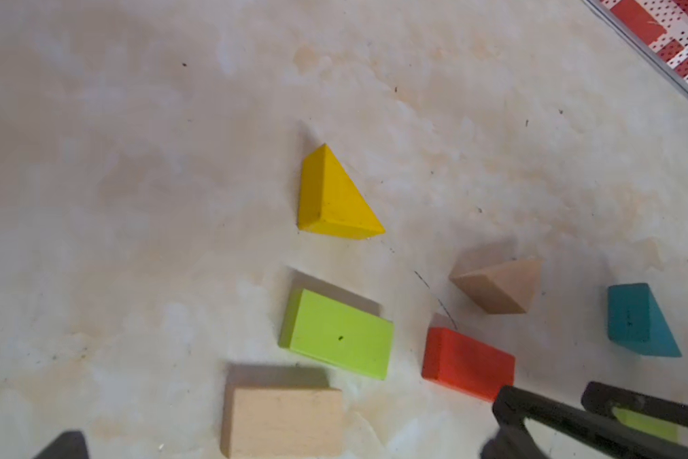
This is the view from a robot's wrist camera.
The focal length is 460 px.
Question: If you faced the camera, which of your ears, left or right, would be nearer to the red block at x=467, y=366? Answer in JSON.
Answer: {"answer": "left"}

Question: From the camera's view, to catch the red block at x=467, y=366 before it topples sideways into the tan block at x=277, y=420, put the support on its left or right side? Answer in JSON.
Answer: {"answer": "left"}

